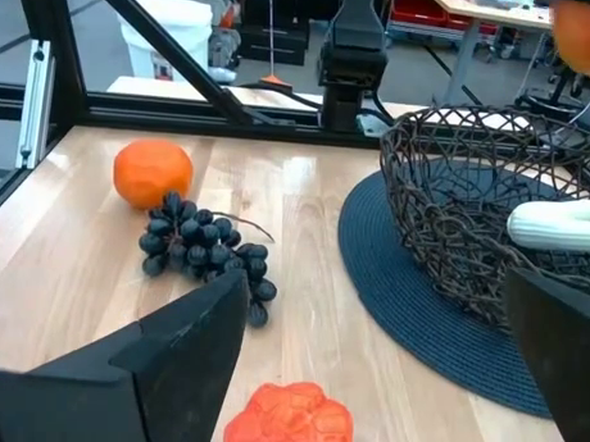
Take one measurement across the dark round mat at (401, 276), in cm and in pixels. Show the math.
Actual size: about 25.4 cm
Edges: (344, 204), (503, 405)
Size in the image = sqrt((503 - 344)^2 + (405 - 204)^2) = 256 px
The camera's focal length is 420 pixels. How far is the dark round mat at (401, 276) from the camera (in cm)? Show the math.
Distance = focal length * actual size / size in the image = 420 * 25.4 / 256 = 41.7 cm
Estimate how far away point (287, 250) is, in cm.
40.8
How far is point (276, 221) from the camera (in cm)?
44.2
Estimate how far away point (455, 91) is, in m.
2.817
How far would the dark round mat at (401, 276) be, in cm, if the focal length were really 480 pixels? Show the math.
Distance = focal length * actual size / size in the image = 480 * 25.4 / 256 = 47.6 cm
